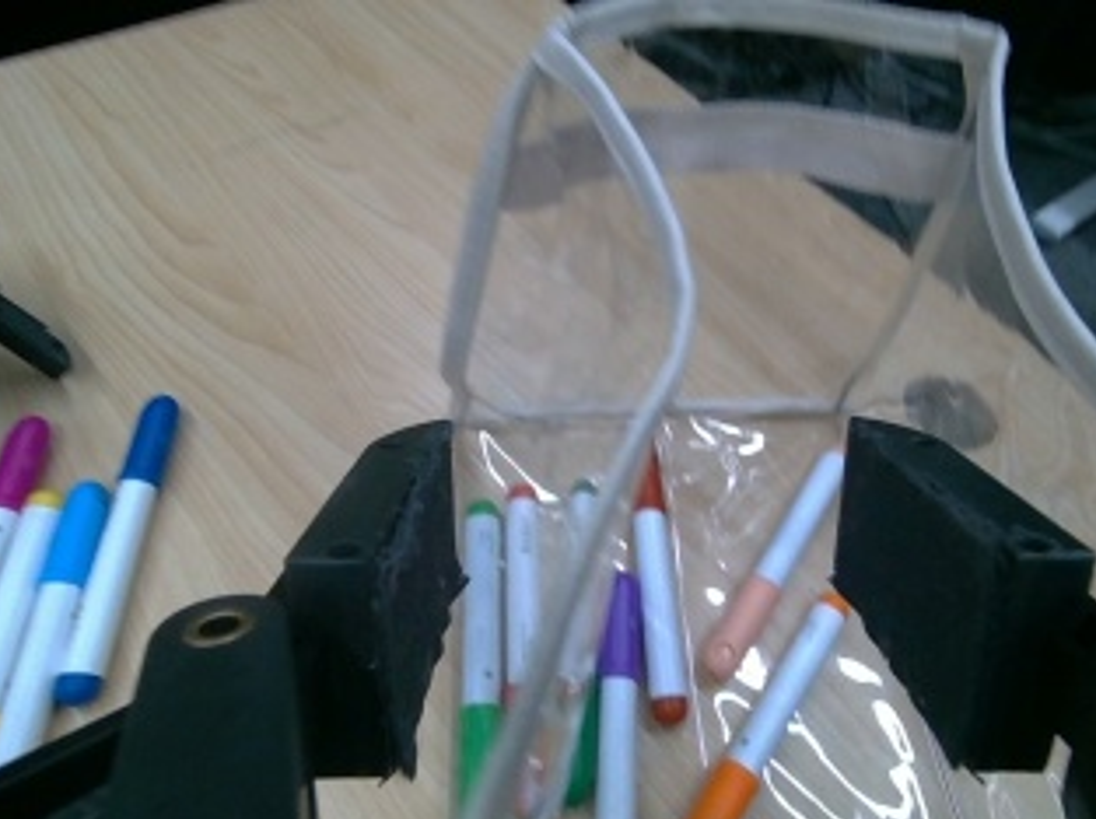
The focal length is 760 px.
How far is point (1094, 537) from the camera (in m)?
0.38
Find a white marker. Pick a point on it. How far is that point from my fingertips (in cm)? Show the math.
Where the fingertips would meet: at (644, 465), depth: about 11.2 cm
White marker: at (92, 642), depth: about 28.3 cm
Forward = object depth - fingertip depth = 28.3 - 11.2 = 17.1 cm
Right of the fingertips: about -19.3 cm
Down from the fingertips: about 7.7 cm
Total distance = sqrt(forward^2 + right^2 + down^2) = sqrt(17.1^2 + (-19.3)^2 + 7.7^2) = 26.9 cm
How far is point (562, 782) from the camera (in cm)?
28.1
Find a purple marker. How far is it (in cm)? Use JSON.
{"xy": [625, 621], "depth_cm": 31.1}
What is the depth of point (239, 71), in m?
0.51
